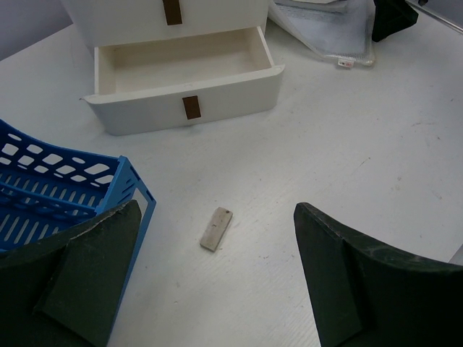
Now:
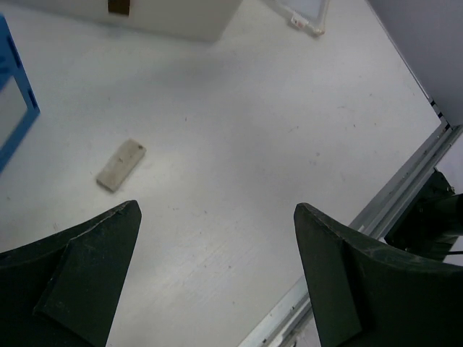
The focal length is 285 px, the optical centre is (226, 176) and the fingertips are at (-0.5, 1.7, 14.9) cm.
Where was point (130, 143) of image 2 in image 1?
[219, 211]
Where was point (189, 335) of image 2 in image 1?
out of view
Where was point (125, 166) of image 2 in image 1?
[218, 229]
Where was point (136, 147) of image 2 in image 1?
[224, 212]
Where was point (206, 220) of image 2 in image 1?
[294, 263]
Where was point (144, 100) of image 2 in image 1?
[224, 173]
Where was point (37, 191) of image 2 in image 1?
[163, 260]
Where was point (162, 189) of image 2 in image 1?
[251, 242]
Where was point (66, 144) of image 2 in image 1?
[176, 221]
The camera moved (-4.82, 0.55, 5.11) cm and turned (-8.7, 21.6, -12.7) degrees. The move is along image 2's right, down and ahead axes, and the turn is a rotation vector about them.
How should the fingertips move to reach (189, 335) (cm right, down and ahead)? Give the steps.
Match in image 1: out of view, so can't triangulate
Depth ~ 27.8 cm
Right of the camera ~ -3.6 cm
Down from the camera ~ 15.7 cm
Offset = (right, down, depth) - fingertips = (-3.6, 15.7, 27.8) - (-0.5, 1.7, 14.9) = (-3.1, 14.0, 12.9) cm
Between the fingers? no
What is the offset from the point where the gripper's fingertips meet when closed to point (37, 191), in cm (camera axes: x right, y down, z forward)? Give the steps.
Match in image 1: (163, 260)
Lens distortion: small, but the parallax is too slight for a reliable depth
Depth ~ 25.2 cm
Right of the camera ~ -16.9 cm
Down from the camera ~ 1.4 cm
Offset = (right, down, depth) - fingertips = (-16.9, 1.4, 25.2) - (-0.5, 1.7, 14.9) = (-16.4, -0.3, 10.3) cm
Between the fingers? no
